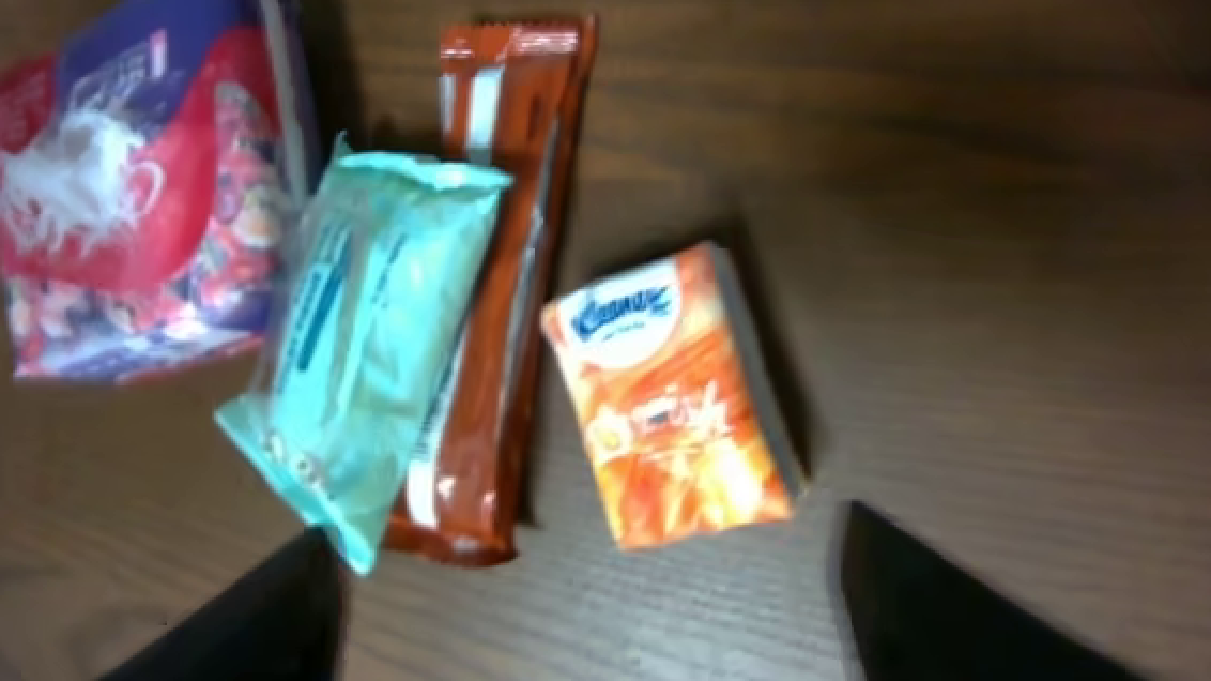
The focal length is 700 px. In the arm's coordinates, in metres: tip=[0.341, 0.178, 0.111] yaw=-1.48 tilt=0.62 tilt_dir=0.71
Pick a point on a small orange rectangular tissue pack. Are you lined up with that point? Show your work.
Small orange rectangular tissue pack: at (675, 422)
Going straight down, the gripper lands at: (708, 480)
Offset right in the image ≈ -0.008 m
Offset up in the image ≈ 0.015 m
Image right, in the arm's axes = (cos(yaw), sin(yaw)) = (cos(-1.48), sin(-1.48)) = (0.091, -0.996)
Image up, in the arm's axes = (-sin(yaw), cos(yaw)) = (0.996, 0.091)
Move = offset right × image right + offset up × image up = -0.008 × (0.091, -0.996) + 0.015 × (0.996, 0.091) = (0.014, 0.009) m
New position = tip + move = (0.341, 0.178) + (0.014, 0.009) = (0.355, 0.187) m
Distance to move = √(0.014² + 0.009²) = 0.017 m
Lined up (within 0.02 m)? 0.017 < 0.02, so yes
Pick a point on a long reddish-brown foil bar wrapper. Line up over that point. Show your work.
Long reddish-brown foil bar wrapper: at (533, 195)
Going straight down, the gripper lands at: (708, 480)
Offset right in the image ≈ -0.054 m
Offset up in the image ≈ 0.081 m
Image right, in the arm's axes = (cos(yaw), sin(yaw)) = (cos(-1.48), sin(-1.48)) = (0.091, -0.996)
Image up, in the arm's axes = (-sin(yaw), cos(yaw)) = (0.996, 0.091)
Move = offset right × image right + offset up × image up = -0.054 × (0.091, -0.996) + 0.081 × (0.996, 0.091) = (0.076, 0.061) m
New position = tip + move = (0.341, 0.178) + (0.076, 0.061) = (0.417, 0.239) m
Distance to move = √(0.076² + 0.061²) = 0.097 m
Lined up before the move (within 0.02 m)? 0.097 ≥ 0.02, so no
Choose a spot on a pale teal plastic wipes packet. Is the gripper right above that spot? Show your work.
Pale teal plastic wipes packet: at (366, 337)
Going straight down, the gripper lands at: (708, 480)
Offset right in the image ≈ -0.094 m
Offset up in the image ≈ 0.037 m
Image right, in the arm's axes = (cos(yaw), sin(yaw)) = (cos(-1.48), sin(-1.48)) = (0.091, -0.996)
Image up, in the arm's axes = (-sin(yaw), cos(yaw)) = (0.996, 0.091)
Move = offset right × image right + offset up × image up = -0.094 × (0.091, -0.996) + 0.037 × (0.996, 0.091) = (0.028, 0.097) m
New position = tip + move = (0.341, 0.178) + (0.028, 0.097) = (0.369, 0.275) m
Distance to move = √(0.028² + 0.097²) = 0.101 m
Lined up (within 0.02 m)? 0.101 ≥ 0.02, so no
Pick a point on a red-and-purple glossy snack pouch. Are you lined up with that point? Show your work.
Red-and-purple glossy snack pouch: at (129, 195)
Going straight down, the gripper lands at: (708, 480)
Offset right in the image ≈ -0.178 m
Offset up in the image ≈ 0.083 m
Image right, in the arm's axes = (cos(yaw), sin(yaw)) = (cos(-1.48), sin(-1.48)) = (0.091, -0.996)
Image up, in the arm's axes = (-sin(yaw), cos(yaw)) = (0.996, 0.091)
Move = offset right × image right + offset up × image up = -0.178 × (0.091, -0.996) + 0.083 × (0.996, 0.091) = (0.066, 0.185) m
New position = tip + move = (0.341, 0.178) + (0.066, 0.185) = (0.407, 0.363) m
Distance to move = √(0.066² + 0.185²) = 0.196 m
Lined up (within 0.02 m)? 0.196 ≥ 0.02, so no
